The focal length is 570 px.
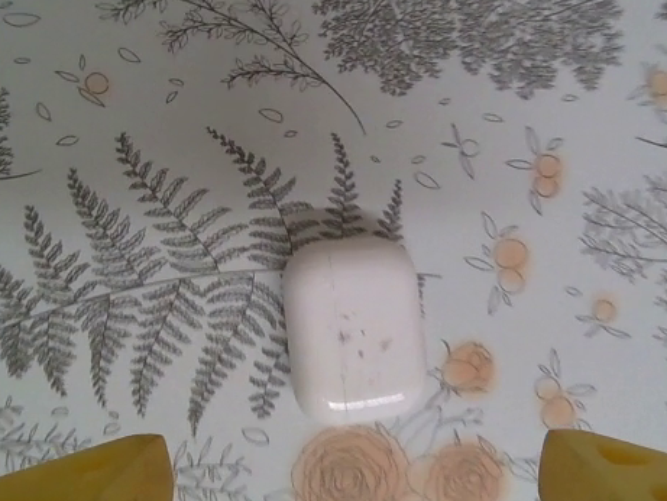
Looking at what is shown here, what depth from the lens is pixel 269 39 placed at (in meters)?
0.200

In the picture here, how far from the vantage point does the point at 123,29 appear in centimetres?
19.3

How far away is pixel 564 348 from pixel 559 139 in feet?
0.259

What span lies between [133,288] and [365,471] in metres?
0.100

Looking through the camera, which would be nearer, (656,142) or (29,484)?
(29,484)

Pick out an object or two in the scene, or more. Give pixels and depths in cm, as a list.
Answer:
- white case (355, 330): 17.6 cm

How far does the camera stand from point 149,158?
19.1cm

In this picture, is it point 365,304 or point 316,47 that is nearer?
point 365,304

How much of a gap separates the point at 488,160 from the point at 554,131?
30mm

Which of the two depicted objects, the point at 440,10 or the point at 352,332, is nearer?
the point at 352,332

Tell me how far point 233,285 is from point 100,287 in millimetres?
43

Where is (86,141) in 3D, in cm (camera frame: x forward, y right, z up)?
(18.9, -8.2, 3.6)

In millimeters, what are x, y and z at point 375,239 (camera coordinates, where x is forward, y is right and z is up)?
(186, 14, 4)

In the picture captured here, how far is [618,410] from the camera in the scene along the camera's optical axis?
0.209 m

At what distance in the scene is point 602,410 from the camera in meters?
0.208

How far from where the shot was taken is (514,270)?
20.7cm

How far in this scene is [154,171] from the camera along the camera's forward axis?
0.191 m

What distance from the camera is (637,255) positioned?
0.704 ft
